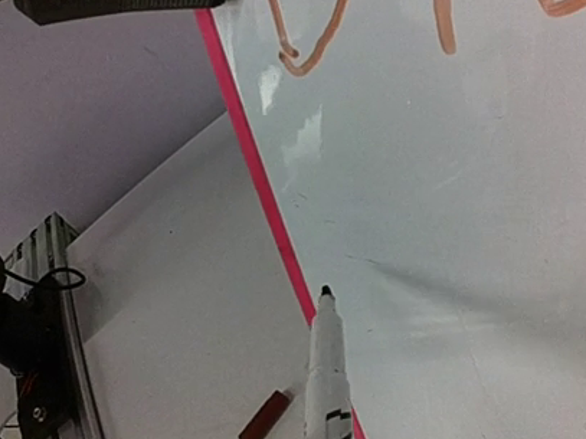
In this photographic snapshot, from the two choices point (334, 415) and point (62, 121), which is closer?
point (334, 415)

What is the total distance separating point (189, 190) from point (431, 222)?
427 millimetres

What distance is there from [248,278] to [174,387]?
106mm

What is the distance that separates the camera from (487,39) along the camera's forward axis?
0.095 metres

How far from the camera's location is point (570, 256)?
0.362 feet

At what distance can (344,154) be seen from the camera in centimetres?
13.2

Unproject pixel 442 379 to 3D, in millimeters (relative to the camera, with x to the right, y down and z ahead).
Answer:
(52, 56, 163)

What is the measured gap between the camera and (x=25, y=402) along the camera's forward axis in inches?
15.88

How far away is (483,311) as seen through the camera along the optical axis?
136mm

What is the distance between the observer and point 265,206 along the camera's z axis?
16.3 cm

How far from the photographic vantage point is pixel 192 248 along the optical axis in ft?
1.515

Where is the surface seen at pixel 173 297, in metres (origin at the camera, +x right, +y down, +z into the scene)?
(-0.107, 0.069, 0.431)

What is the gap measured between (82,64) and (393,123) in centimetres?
50.4

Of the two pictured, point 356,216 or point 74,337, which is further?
point 74,337

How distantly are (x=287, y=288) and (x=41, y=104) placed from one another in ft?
1.220

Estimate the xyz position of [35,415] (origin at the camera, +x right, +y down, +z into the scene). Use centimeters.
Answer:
(-23.3, 17.3, 38.2)

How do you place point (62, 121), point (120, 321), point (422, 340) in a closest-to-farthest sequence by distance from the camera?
point (422, 340) < point (120, 321) < point (62, 121)

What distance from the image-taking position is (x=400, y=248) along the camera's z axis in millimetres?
139

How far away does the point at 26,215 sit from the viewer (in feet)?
1.895

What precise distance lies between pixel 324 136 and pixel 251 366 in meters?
0.250

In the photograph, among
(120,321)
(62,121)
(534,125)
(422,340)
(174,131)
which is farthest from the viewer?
(174,131)

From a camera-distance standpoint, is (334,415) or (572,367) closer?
(334,415)
